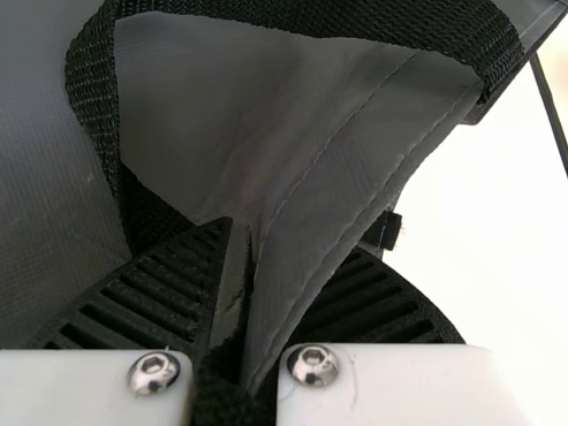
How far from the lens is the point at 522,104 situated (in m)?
0.468

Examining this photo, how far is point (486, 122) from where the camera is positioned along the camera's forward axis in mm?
440

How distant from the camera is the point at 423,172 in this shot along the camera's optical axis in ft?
1.299

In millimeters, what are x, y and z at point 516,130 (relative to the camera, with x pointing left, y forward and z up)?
(-241, 456, 85)

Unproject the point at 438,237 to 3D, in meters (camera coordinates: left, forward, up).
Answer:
(-0.134, 0.389, -0.021)

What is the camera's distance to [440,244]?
0.389m

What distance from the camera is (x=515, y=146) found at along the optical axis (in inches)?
17.75

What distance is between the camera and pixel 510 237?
1.390 feet

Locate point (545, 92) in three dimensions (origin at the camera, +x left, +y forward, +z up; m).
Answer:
(-0.293, 0.489, 0.135)

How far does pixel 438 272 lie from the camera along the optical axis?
15.05 inches

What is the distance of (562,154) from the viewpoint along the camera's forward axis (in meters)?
0.480

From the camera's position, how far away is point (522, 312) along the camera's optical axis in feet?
1.352
